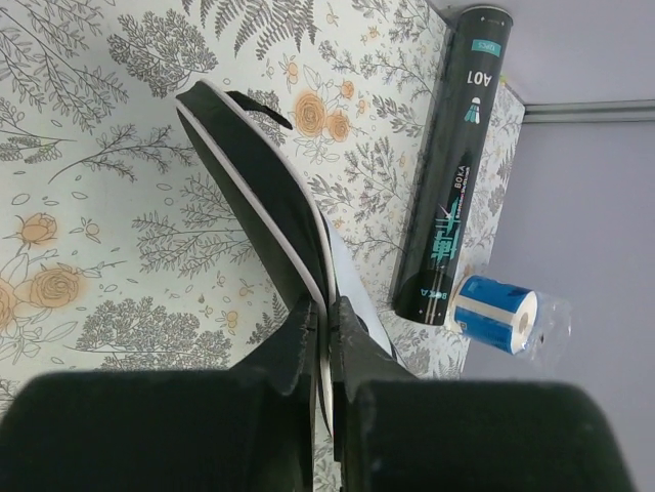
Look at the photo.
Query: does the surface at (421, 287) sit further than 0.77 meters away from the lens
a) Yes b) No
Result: b
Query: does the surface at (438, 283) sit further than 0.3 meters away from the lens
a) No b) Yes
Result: b
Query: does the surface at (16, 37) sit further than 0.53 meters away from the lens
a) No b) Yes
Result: a
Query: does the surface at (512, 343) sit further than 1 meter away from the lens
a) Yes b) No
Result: b
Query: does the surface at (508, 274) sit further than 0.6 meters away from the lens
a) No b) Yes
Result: b
